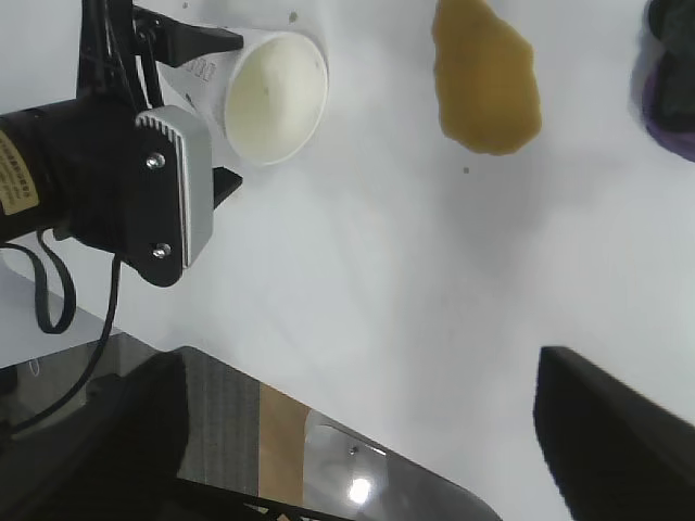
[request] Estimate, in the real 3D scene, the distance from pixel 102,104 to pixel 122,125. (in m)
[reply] approximately 0.018 m
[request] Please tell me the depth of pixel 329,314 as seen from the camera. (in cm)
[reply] approximately 41.3 cm
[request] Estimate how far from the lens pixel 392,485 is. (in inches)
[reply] approximately 18.4 in
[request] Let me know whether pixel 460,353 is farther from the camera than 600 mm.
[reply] no
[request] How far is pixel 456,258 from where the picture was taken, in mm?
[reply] approximately 350 mm
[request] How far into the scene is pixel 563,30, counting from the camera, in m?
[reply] approximately 0.298 m
